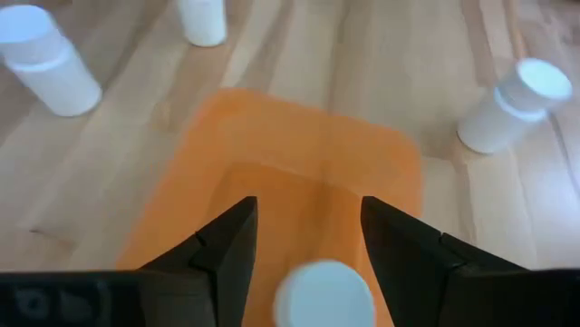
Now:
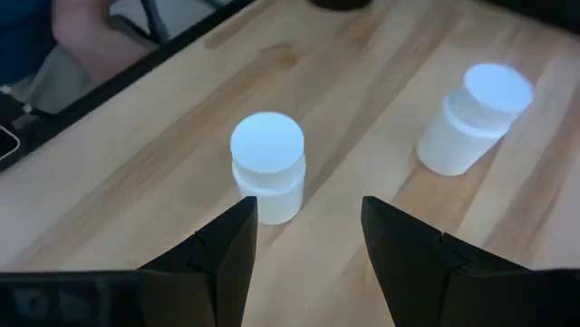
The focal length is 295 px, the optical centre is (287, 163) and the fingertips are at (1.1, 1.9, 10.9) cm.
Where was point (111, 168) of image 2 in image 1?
out of view
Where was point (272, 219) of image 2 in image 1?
[64, 106]
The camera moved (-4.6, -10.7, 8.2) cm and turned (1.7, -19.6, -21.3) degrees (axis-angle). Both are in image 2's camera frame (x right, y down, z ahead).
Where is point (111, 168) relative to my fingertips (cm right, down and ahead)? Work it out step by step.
Same point in image 1: out of view, so can't triangulate
Estimated depth ≈ 21.4 cm
Right of the camera ≈ -13.0 cm
Down from the camera ≈ 0.3 cm
From the fingertips = (right, down, depth) − fingertips = (-13.0, 0.3, 21.4) − (1.1, 1.9, 10.9) = (-14.1, -1.6, 10.5) cm
Between the fingers? no
